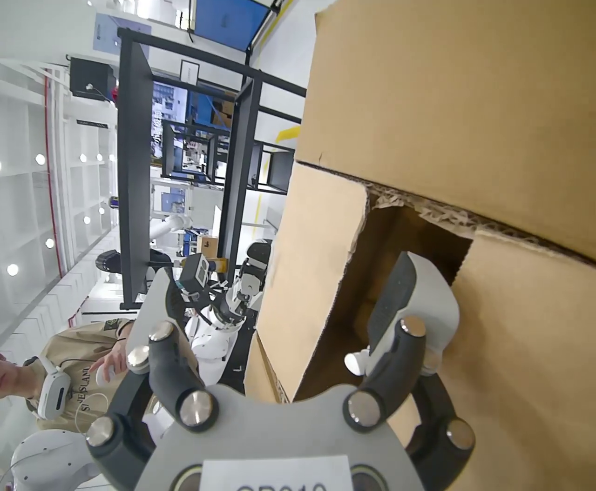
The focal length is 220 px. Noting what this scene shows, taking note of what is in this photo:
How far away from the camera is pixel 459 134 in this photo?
0.080 metres

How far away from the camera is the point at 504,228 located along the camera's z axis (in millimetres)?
74

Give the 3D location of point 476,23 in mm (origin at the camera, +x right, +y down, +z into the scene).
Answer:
(66, -80, 68)

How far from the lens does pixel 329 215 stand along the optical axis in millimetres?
167

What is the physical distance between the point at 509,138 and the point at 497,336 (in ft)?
0.218

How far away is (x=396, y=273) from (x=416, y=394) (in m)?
0.044

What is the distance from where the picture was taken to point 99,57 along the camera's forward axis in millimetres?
2628

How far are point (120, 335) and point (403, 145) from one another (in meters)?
1.080

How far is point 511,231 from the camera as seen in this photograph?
0.072m

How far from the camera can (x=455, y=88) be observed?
0.079m

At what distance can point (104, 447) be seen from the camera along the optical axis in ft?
0.187

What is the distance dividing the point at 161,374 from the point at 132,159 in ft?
2.486

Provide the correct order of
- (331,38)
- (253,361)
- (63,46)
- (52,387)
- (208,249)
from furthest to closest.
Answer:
1. (63,46)
2. (208,249)
3. (52,387)
4. (253,361)
5. (331,38)

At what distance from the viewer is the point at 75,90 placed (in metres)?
2.763

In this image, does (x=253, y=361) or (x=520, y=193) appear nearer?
(x=520, y=193)

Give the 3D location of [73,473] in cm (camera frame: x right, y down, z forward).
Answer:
(-41.0, 42.5, 36.9)

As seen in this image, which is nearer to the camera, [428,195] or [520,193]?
[520,193]

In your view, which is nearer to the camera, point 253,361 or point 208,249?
point 253,361

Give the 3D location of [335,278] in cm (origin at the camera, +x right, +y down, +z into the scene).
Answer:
(3.1, 2.4, 16.2)

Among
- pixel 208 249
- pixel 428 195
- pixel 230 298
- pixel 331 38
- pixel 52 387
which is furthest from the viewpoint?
pixel 208 249

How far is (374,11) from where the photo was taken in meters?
0.112

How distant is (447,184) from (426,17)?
0.245 ft

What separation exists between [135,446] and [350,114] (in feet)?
0.596
